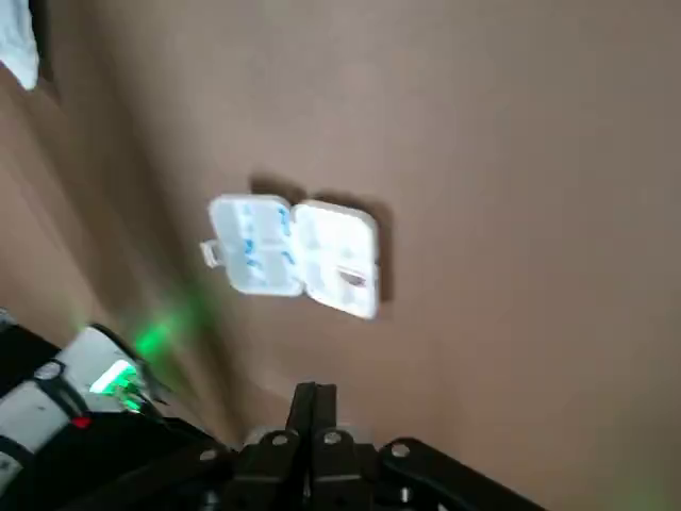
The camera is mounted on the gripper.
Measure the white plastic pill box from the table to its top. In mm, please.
approx. 31 millimeters
